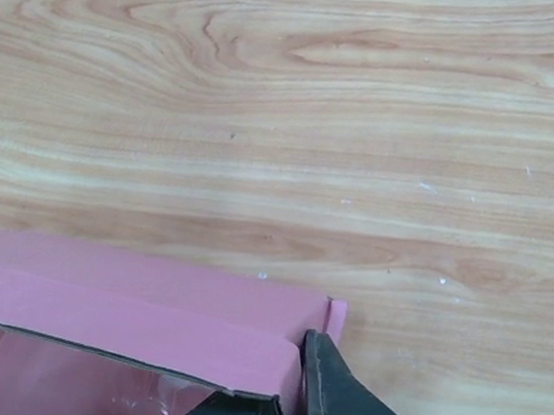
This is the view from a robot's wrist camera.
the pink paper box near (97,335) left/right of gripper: Left
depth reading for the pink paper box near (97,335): 9.9 centimeters
